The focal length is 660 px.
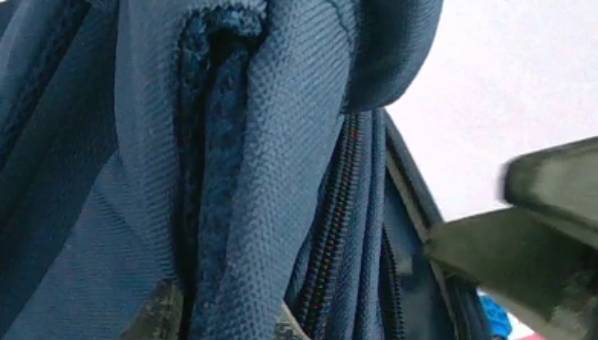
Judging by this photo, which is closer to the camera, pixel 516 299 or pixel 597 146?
pixel 597 146

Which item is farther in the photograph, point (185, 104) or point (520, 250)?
point (520, 250)

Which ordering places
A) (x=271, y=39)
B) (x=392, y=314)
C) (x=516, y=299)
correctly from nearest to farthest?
(x=271, y=39), (x=392, y=314), (x=516, y=299)

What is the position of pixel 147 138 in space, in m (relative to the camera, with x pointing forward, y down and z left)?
(0.106, -0.005, 0.025)

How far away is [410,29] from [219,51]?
0.035 metres

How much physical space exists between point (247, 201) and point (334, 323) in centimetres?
6.6

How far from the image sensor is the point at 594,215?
0.601 ft

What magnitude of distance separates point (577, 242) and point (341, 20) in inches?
7.16

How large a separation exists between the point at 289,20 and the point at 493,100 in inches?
28.46

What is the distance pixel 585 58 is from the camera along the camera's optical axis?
735 millimetres

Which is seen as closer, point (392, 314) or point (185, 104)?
point (185, 104)

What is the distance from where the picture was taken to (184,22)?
0.100 m

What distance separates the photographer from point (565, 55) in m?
0.742

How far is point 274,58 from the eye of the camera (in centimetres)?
9.9

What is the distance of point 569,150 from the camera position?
0.622 ft

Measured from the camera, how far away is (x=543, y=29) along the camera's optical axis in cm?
73.8

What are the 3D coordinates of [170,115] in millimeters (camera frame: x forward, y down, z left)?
(103, -8, 20)

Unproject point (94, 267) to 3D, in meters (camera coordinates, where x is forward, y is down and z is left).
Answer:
(0.140, 0.021, 0.045)

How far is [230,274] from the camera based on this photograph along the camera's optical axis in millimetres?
93

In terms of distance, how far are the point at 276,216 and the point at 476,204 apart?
779mm

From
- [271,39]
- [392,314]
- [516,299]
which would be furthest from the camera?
[516,299]

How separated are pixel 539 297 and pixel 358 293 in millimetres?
110

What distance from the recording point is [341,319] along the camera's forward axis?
0.153 metres
